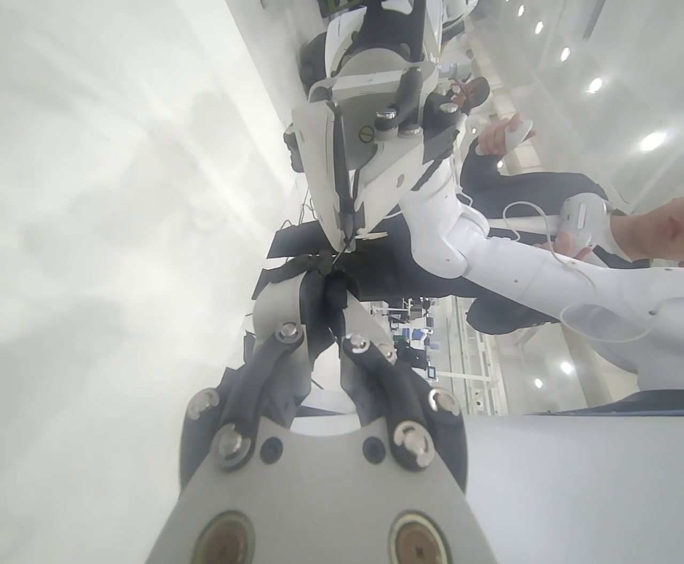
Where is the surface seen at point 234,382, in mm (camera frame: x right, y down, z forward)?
(-30, 33, 76)

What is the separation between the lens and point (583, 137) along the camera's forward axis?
385.2 centimetres

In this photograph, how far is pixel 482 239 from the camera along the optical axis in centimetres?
40.5

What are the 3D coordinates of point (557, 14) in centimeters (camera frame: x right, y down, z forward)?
(380.4, -442.7, 395.4)

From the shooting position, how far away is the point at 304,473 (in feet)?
0.177

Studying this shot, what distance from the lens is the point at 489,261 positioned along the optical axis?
1.330 feet

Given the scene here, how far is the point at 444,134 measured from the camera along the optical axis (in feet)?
0.378

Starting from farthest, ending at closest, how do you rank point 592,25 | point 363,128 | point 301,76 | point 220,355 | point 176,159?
point 592,25
point 301,76
point 220,355
point 176,159
point 363,128

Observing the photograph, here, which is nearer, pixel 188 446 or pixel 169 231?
pixel 188 446

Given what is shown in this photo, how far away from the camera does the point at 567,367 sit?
3.797m

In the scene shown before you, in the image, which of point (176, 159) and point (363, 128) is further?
point (176, 159)

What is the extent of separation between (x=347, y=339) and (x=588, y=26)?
6.483 m

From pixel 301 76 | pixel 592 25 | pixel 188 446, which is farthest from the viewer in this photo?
pixel 592 25

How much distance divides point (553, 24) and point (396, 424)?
701.1 centimetres

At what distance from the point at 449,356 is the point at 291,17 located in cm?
549.4

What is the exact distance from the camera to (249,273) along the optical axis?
377 millimetres

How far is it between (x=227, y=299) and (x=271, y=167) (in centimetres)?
26.3

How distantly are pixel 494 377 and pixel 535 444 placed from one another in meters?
5.510

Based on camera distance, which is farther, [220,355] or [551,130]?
[551,130]

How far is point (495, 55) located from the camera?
452.6 centimetres

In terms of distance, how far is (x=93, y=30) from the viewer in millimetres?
204

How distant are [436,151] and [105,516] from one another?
1.204ft

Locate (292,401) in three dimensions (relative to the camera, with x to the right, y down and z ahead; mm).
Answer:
(-14, 44, 87)
